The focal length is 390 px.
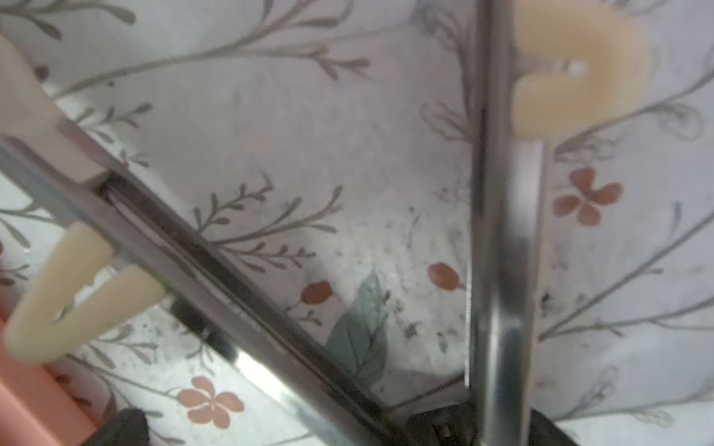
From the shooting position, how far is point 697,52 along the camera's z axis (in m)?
0.073

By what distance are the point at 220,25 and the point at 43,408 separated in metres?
0.105

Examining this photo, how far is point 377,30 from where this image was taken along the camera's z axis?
7.5cm

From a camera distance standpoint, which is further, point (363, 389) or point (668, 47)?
point (363, 389)

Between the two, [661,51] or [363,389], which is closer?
[661,51]

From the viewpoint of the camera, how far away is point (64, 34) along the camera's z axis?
0.255 ft

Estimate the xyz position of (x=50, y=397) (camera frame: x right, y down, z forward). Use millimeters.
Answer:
(-86, 45, 102)

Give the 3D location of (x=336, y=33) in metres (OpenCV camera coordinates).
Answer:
(-0.004, -0.035, 0.075)

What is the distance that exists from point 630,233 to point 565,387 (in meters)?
0.039

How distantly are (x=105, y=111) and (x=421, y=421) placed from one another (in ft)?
0.342

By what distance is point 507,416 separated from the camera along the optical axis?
7.9cm

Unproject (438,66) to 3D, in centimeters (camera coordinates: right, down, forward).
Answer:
(1.6, -2.9, 7.6)

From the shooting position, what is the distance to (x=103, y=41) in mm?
78

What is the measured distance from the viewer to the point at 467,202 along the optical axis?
8.5 cm

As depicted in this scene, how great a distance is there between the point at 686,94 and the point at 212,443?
0.142 meters

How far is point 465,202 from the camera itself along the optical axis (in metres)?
0.085

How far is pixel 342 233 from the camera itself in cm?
8.9

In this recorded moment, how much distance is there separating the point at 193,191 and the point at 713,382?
0.421 ft

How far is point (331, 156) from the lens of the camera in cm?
8.3

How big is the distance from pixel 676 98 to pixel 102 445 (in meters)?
0.129
